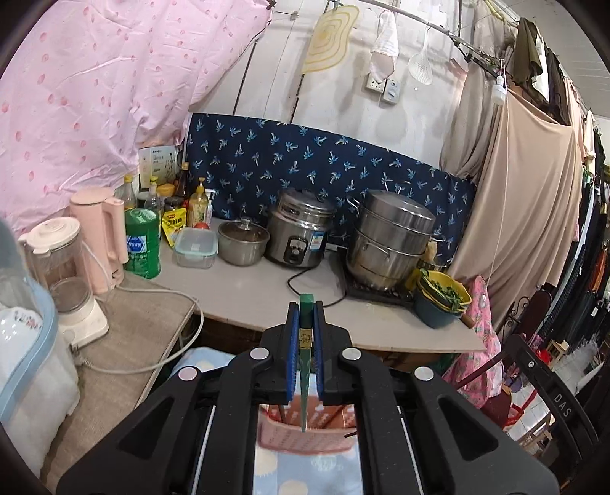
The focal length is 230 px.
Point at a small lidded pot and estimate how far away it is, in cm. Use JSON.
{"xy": [242, 238], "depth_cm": 76.8}
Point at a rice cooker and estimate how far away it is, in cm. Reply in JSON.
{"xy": [301, 229], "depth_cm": 80.2}
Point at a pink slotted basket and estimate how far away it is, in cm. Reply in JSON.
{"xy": [305, 438], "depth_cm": 27.6}
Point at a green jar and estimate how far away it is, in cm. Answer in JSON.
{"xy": [143, 244], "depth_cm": 52.5}
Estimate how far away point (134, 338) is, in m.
0.370
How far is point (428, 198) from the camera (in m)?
1.031
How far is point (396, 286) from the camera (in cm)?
82.3
